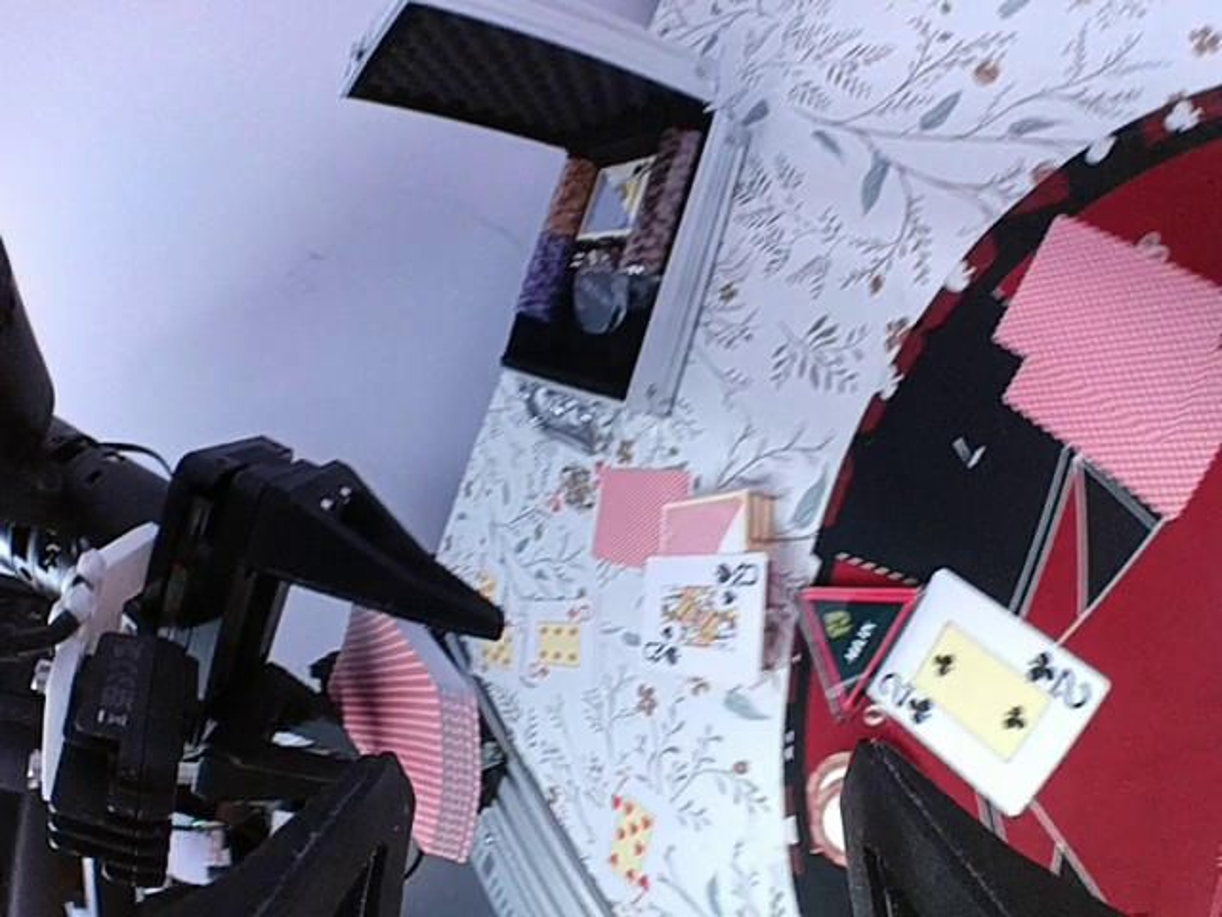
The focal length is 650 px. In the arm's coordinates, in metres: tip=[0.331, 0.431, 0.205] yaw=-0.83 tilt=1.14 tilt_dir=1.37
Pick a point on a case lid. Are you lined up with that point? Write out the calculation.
Case lid: at (548, 71)
Spot straight below the gripper: (1018, 702)
Error right in the picture ≈ -0.139 m
Error up in the picture ≈ 0.390 m
Picture right, in the arm's axes = (cos(yaw), sin(yaw)) = (cos(-0.83), sin(-0.83)) = (0.675, -0.738)
Picture up, in the arm's axes = (-sin(yaw), cos(yaw)) = (0.738, 0.675)
Move = error right × picture right + error up × picture up = -0.139 × (0.675, -0.738) + 0.390 × (0.738, 0.675) = (0.194, 0.366) m
New position = tip + move = (0.331, 0.431) + (0.194, 0.366) = (0.525, 0.797) m
Length of the move = √(0.194² + 0.366²) = 0.414 m
Lined up (within 0.02 m)? 0.414 ≥ 0.02, so no
